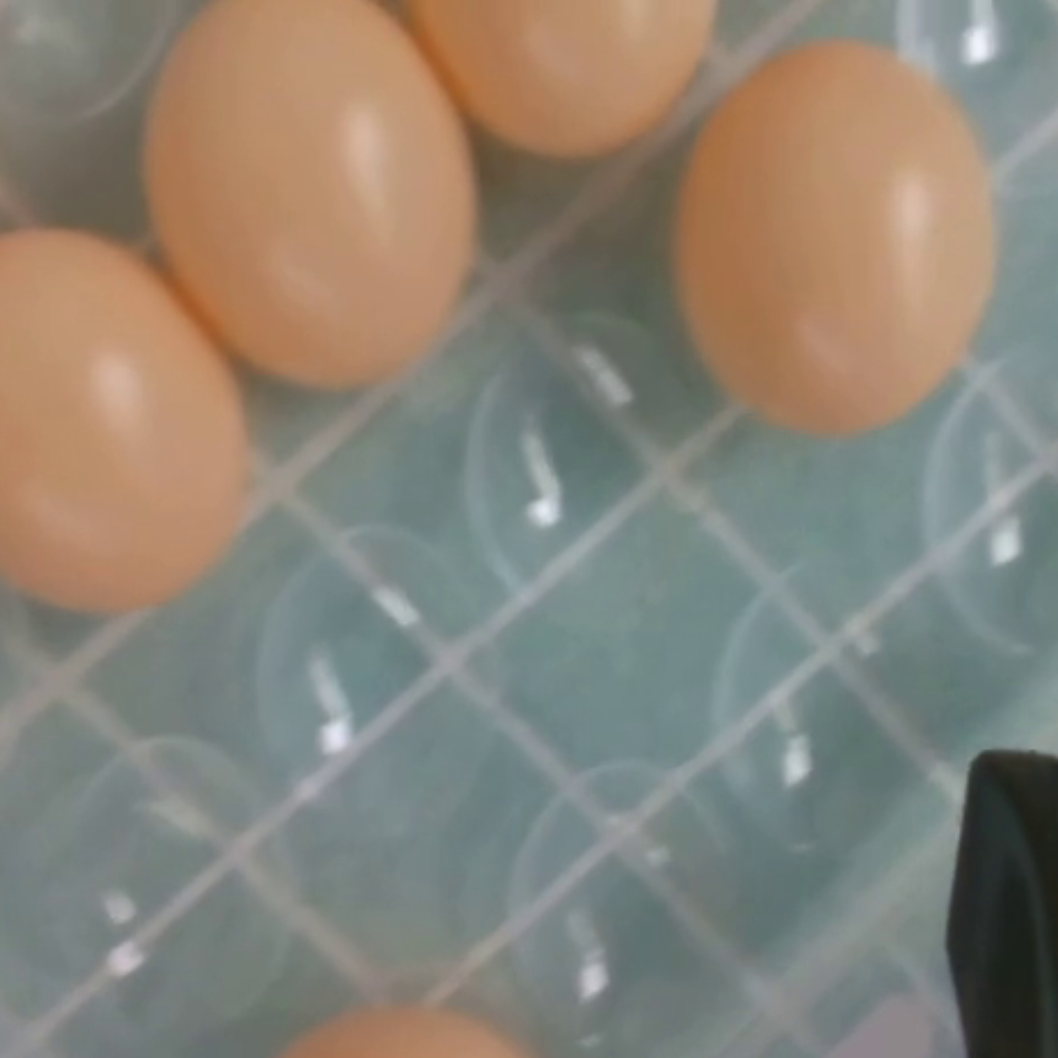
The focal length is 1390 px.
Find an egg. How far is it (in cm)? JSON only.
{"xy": [835, 222], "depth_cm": 18.1}
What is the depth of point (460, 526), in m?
0.223
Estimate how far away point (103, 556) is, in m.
0.186
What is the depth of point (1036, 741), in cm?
23.0
